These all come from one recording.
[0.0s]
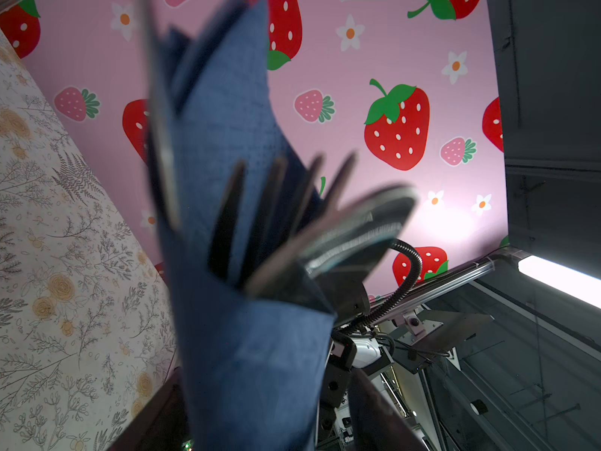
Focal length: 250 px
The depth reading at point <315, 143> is 63.9 cm.
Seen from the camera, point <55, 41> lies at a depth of 48.1 cm.
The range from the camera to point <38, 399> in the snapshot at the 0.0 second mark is 23.5 cm.
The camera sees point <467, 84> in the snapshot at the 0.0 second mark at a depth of 67.5 cm.
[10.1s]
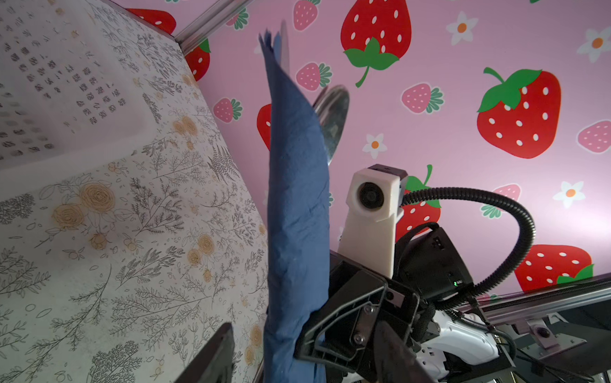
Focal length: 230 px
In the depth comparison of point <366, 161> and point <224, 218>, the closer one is point <224, 218>.
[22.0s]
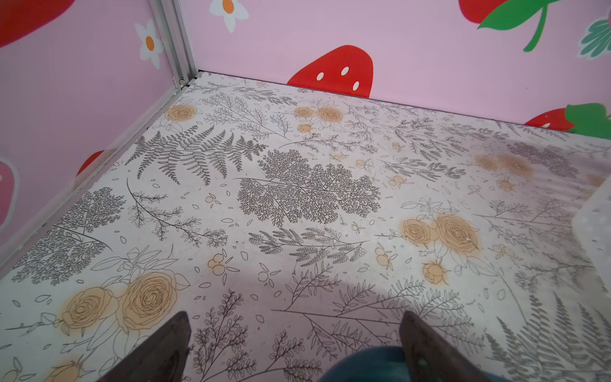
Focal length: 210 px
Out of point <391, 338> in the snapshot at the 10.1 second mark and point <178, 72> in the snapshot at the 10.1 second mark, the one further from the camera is point <178, 72> in the snapshot at the 10.1 second mark.
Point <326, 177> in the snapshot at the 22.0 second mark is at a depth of 25.0 cm.
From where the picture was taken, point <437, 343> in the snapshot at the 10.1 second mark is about 32.7 cm away.
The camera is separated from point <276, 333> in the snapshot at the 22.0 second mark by 15.4 cm.
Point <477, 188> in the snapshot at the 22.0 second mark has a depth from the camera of 25.7 cm.
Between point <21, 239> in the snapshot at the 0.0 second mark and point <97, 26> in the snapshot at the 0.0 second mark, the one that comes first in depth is point <21, 239> in the snapshot at the 0.0 second mark.
